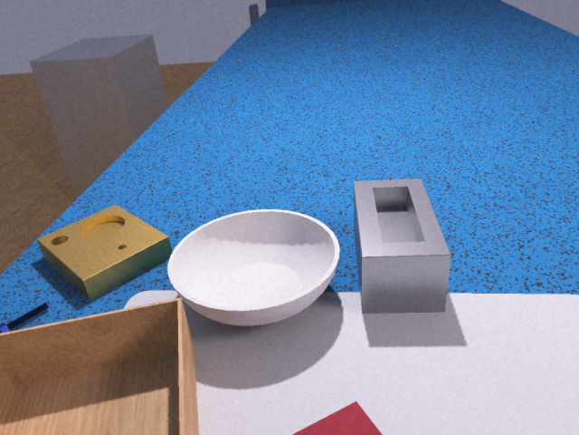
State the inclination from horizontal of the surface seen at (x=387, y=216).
0°
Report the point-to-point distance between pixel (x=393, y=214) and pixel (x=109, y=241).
23cm
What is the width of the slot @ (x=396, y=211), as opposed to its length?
3cm
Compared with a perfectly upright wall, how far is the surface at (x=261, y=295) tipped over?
90°
